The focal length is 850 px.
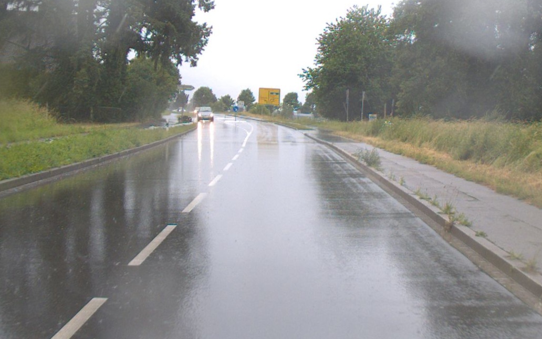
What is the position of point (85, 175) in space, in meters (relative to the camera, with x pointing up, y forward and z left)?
(-0.14, 22.64, 4.88)

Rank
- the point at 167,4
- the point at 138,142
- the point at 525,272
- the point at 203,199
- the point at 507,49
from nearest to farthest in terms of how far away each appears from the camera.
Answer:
the point at 525,272 → the point at 203,199 → the point at 138,142 → the point at 167,4 → the point at 507,49

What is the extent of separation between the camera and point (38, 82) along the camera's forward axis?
65.9 metres

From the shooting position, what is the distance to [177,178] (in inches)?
2414

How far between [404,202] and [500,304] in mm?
7906

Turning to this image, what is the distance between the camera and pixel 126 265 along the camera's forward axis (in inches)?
338

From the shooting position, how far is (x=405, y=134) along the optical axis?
34552mm

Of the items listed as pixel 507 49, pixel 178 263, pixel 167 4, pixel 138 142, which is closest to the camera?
pixel 178 263

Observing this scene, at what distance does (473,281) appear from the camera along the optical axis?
7957mm

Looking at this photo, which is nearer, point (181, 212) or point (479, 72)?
point (181, 212)

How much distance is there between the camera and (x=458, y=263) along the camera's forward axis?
882 cm

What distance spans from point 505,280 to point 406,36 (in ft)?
222

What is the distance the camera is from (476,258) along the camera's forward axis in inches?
378

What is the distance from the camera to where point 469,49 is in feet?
222

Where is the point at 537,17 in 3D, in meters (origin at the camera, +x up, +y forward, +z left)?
(12.23, 70.32, -22.58)

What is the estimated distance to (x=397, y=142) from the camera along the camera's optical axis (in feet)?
108

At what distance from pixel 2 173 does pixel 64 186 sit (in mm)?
4121

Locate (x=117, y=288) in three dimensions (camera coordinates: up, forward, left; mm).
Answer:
(-984, 7563, 1333)

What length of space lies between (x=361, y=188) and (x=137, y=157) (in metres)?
11.5

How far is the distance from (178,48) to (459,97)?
2467cm

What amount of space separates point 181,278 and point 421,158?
17.6m

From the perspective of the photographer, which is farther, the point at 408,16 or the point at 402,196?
the point at 408,16
